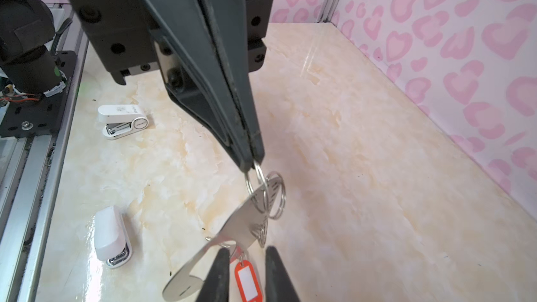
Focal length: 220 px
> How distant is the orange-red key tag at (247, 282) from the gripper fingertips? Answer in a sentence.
The distance from the fingertips to the orange-red key tag at (247, 282) is 17.2 centimeters.
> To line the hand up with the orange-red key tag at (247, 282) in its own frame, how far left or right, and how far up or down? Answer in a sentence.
Aligning the claw with the orange-red key tag at (247, 282) in the end effector's frame takes 0.3 centimeters to the right and 15.2 centimeters down.
